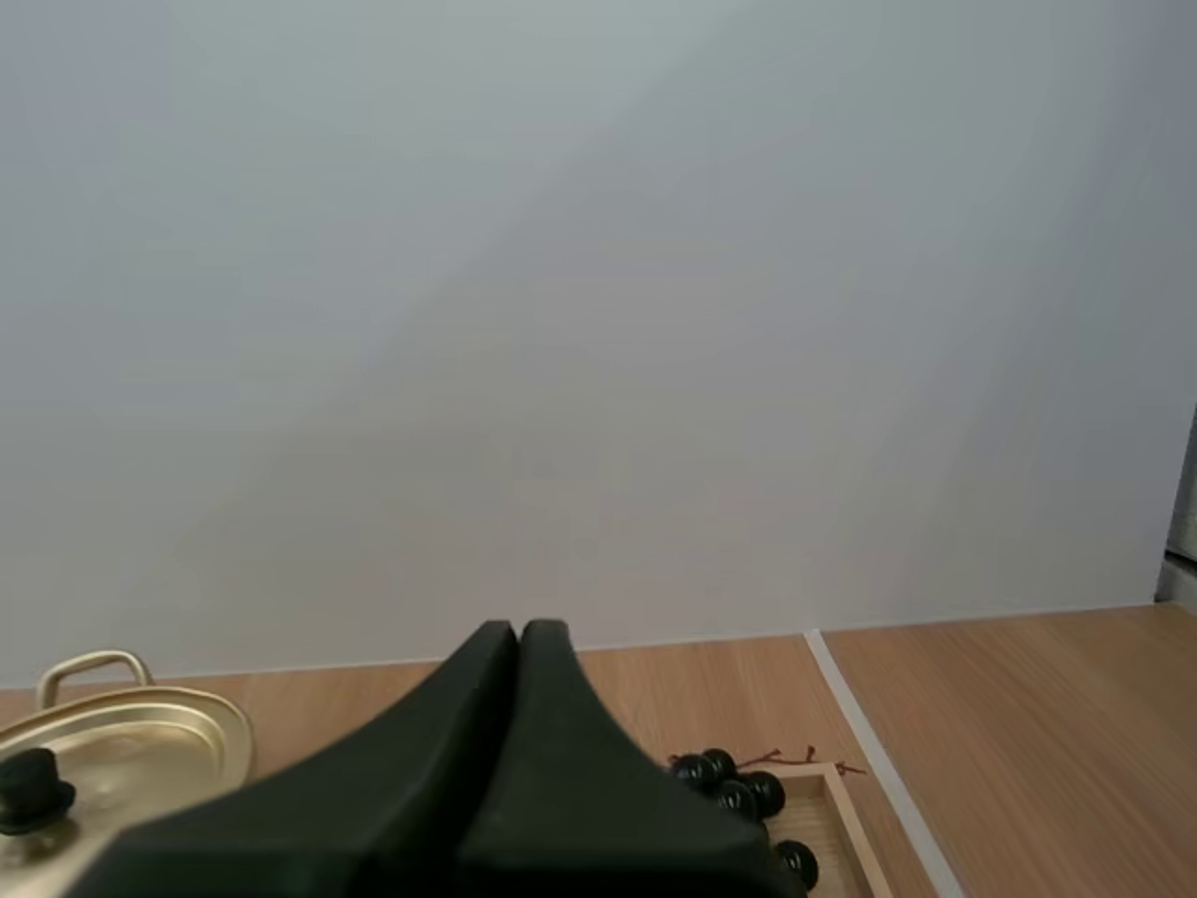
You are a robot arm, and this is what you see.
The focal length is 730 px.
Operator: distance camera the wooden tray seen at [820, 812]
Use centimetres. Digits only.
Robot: 36.4
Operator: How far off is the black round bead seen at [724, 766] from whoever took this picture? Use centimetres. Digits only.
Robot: 34.1
